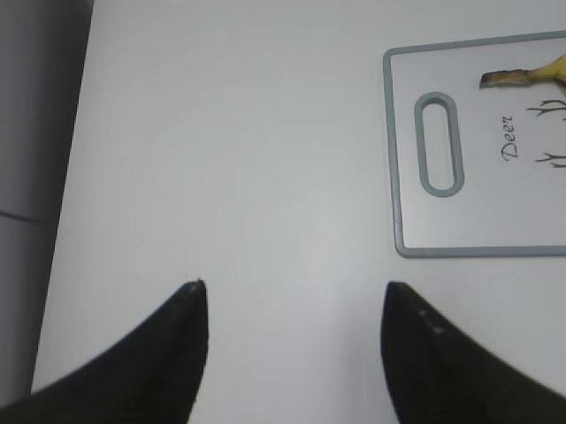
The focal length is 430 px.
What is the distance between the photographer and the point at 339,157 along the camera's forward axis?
0.452 metres

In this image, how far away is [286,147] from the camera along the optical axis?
467 mm

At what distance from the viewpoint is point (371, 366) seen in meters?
0.392

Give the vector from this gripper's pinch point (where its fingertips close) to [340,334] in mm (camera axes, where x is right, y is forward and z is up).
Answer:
(49, 284, -94)

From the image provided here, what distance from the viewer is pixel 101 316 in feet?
1.488

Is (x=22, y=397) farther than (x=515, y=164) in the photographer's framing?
Yes

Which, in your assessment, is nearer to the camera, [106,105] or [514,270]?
[514,270]

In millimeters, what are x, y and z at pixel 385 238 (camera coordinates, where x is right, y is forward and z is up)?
(97, 421, -38)

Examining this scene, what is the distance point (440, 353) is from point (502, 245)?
1.161ft

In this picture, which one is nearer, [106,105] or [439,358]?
[439,358]

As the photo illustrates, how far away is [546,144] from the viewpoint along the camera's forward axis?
1.349 ft

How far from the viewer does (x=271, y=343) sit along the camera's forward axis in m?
0.414

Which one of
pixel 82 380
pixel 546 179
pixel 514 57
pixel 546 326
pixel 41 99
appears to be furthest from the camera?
pixel 41 99

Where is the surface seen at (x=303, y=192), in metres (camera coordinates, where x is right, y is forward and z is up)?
(0.019, 0.449, 0.007)

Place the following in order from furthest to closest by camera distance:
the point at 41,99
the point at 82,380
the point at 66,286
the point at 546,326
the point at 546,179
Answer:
the point at 41,99 > the point at 66,286 > the point at 546,179 > the point at 546,326 > the point at 82,380

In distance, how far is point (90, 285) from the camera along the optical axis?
465mm

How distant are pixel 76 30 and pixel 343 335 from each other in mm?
534

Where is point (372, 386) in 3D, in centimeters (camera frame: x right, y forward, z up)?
(7.7, 38.7, -16.7)

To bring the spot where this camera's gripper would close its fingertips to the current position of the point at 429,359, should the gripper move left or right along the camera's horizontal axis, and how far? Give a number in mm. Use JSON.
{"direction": "right", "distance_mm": 27}

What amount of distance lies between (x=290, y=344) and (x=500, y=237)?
216mm

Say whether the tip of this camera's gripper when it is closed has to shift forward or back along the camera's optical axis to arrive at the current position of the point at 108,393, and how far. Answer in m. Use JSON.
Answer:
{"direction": "back", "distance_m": 0.053}

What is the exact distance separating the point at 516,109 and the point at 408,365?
39.9 centimetres

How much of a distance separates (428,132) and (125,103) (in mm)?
349

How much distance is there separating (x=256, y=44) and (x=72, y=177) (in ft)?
0.865

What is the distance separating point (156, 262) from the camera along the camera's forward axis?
45.8cm

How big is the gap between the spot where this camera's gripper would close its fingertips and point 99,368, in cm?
5.7

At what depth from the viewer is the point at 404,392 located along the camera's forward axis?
10.2cm
